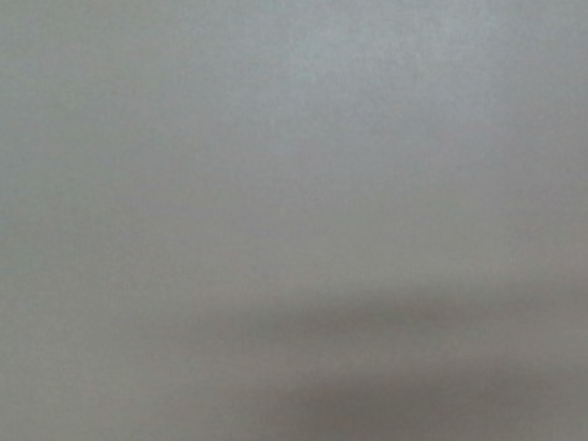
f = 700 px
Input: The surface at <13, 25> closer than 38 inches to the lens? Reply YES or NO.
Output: YES.
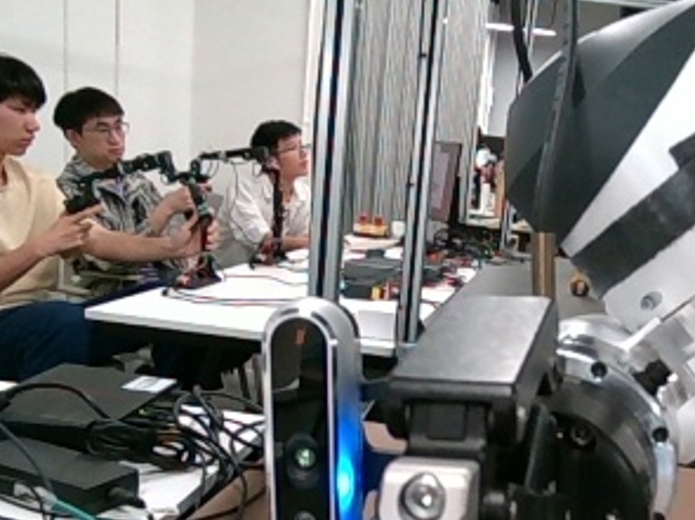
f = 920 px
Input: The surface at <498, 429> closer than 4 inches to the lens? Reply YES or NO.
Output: NO.
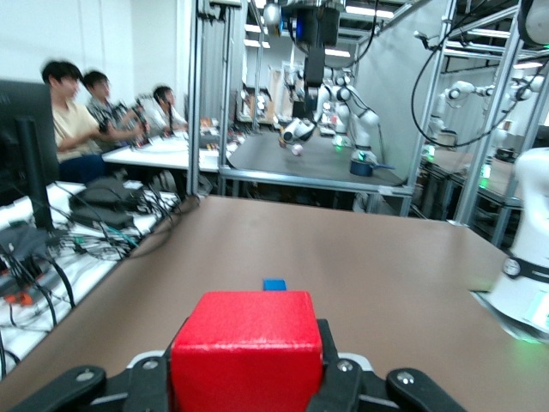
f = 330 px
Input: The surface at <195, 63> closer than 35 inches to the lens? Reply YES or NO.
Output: NO.
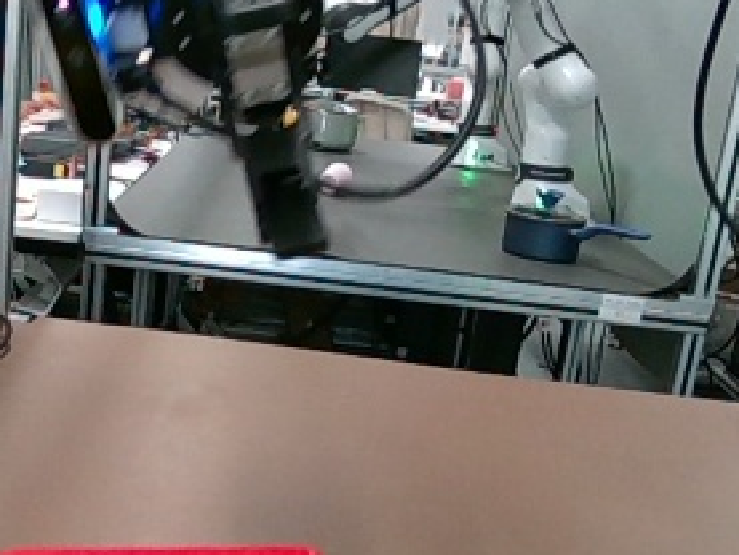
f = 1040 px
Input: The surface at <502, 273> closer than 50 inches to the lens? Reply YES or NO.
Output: NO.
